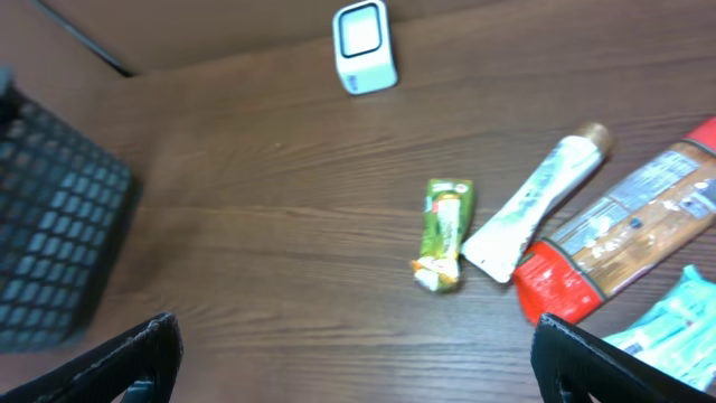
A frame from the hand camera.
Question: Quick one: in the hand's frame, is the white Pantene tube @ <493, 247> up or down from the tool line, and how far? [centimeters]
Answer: 14.8 centimeters down

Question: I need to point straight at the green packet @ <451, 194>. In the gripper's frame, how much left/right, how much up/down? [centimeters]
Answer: 11.5 centimeters to the right, then 10.5 centimeters down

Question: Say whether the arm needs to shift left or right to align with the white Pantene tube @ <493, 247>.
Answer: right

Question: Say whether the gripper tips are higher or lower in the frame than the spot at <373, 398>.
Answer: higher

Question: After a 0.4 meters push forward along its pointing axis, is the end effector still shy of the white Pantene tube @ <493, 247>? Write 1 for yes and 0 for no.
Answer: 0

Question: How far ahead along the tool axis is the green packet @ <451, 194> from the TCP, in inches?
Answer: around 13.1 inches

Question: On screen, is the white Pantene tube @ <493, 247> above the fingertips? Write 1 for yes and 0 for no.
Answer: 1

